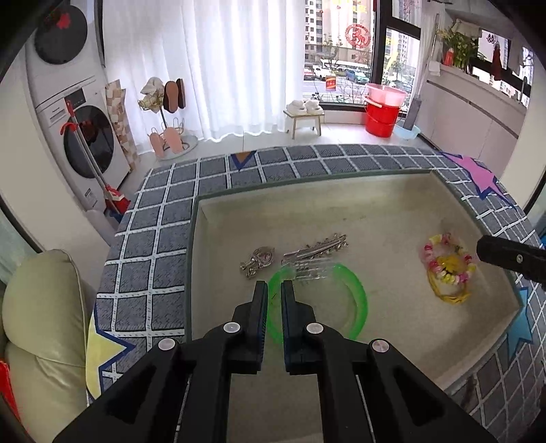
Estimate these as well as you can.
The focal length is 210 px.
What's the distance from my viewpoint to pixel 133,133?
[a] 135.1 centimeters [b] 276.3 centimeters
a
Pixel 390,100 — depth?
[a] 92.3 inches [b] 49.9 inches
b
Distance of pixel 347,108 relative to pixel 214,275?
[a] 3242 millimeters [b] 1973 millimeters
b
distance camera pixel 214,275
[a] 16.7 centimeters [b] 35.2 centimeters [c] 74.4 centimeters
a
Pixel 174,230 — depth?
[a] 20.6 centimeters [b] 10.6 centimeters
a
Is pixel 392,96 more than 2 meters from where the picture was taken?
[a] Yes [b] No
b
